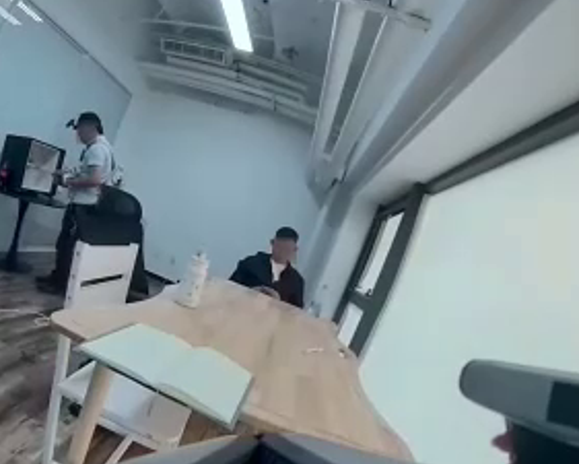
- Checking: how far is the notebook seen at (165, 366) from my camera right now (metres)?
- 0.49 meters
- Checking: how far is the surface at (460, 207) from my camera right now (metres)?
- 1.53 meters
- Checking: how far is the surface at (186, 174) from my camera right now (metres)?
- 3.95 meters
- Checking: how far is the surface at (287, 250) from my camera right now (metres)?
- 2.33 meters
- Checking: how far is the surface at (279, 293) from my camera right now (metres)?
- 2.18 meters
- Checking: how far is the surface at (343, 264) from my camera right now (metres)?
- 2.89 meters
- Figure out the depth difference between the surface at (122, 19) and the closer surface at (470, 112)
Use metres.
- 1.88 meters
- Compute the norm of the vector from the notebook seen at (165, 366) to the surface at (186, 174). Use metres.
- 3.78 meters
